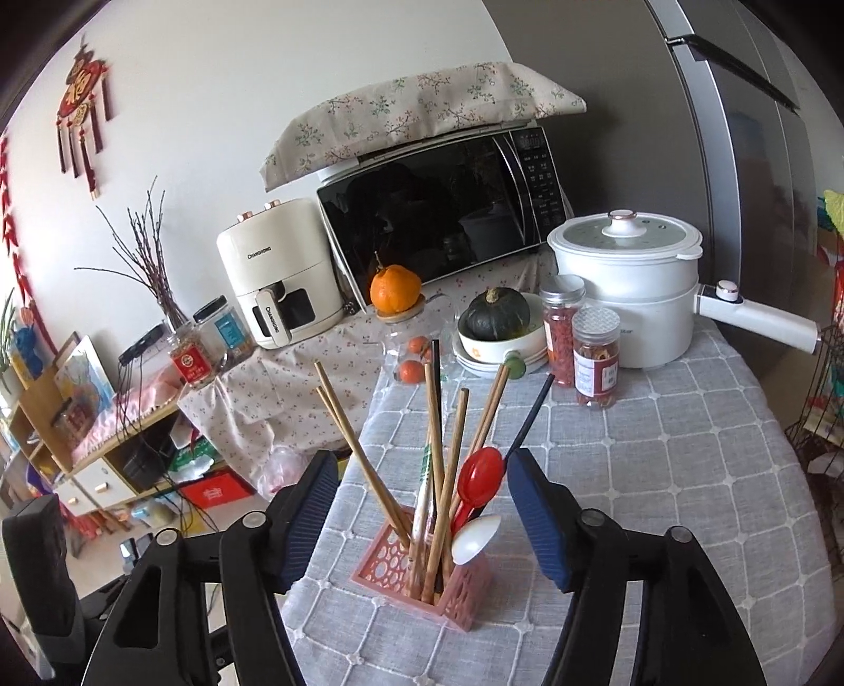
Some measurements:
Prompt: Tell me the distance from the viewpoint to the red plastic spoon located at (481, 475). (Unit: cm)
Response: 18.4 cm

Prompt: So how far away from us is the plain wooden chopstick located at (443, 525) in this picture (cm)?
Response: 18.5 cm

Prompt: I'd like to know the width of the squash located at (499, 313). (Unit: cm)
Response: 10.3 cm

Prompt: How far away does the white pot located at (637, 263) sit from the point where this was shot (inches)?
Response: 11.7 in

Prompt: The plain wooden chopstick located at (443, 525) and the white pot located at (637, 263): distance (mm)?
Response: 336 mm

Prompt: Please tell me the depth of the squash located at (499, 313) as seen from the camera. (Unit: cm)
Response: 45.6 cm

